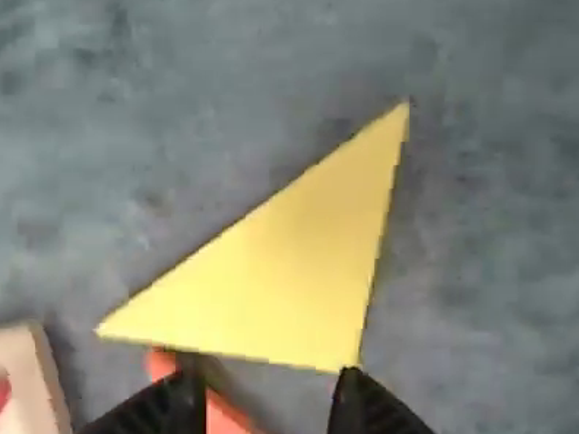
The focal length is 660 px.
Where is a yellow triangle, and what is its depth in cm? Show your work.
Location: (284, 266)
Edges: (248, 213), (358, 363)
Span in the image = sqrt((358 - 248)^2 + (363 - 213)^2) = 186 px
Physical span: about 4.9 cm
Distance = focal length * physical span / span in the image = 660 * 4.9 / 186 = 17.4 cm
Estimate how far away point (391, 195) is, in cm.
17.0
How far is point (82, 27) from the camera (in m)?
0.173
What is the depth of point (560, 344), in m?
0.172
